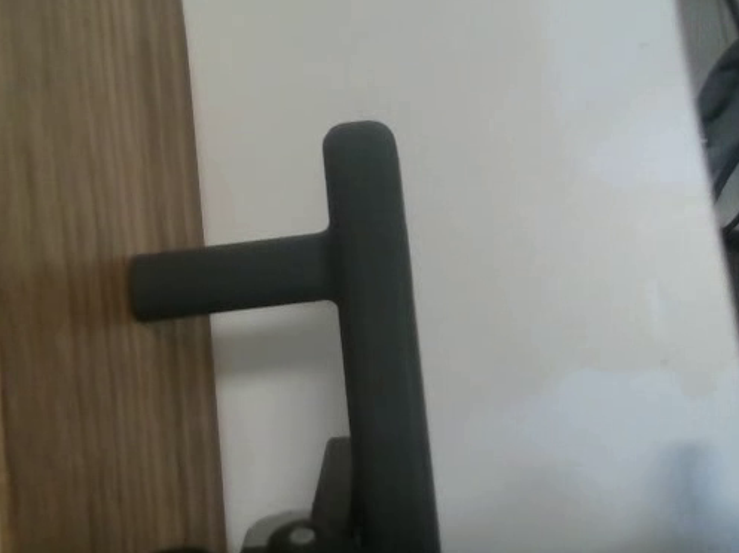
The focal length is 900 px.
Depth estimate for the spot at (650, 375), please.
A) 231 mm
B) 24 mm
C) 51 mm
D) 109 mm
A) 231 mm
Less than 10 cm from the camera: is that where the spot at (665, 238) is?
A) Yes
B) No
B) No
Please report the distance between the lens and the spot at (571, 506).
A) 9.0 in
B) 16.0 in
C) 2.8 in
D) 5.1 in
A) 9.0 in
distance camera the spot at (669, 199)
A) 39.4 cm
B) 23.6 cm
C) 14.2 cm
B) 23.6 cm
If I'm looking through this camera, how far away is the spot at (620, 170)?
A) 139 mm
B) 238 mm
B) 238 mm
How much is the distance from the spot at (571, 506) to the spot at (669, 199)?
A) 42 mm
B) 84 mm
B) 84 mm
